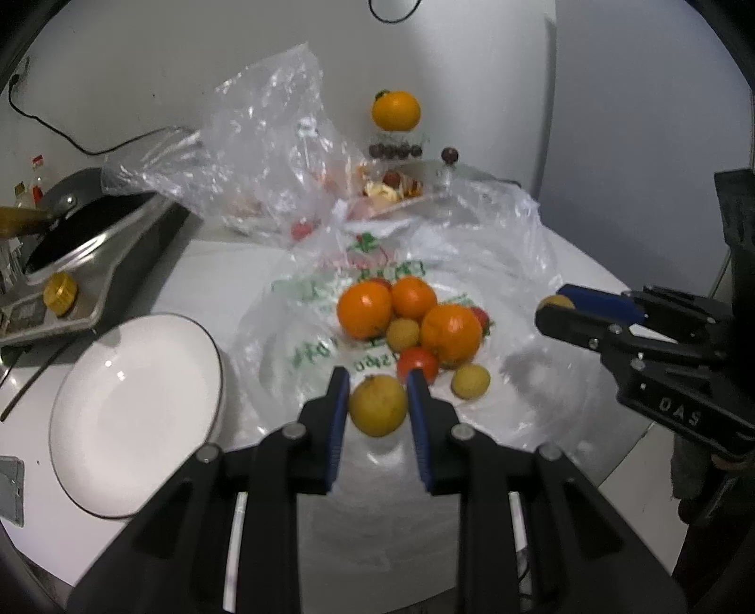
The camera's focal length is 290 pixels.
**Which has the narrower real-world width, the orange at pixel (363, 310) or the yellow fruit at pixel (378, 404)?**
The yellow fruit

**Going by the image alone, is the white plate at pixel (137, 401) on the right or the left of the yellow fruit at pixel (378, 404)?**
Left

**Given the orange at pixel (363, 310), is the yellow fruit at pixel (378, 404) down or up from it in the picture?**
Down

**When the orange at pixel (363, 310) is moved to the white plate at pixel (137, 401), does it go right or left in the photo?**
Left

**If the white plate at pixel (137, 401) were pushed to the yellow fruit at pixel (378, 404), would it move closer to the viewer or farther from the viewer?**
Closer

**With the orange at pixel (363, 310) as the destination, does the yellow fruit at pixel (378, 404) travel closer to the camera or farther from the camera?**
Farther

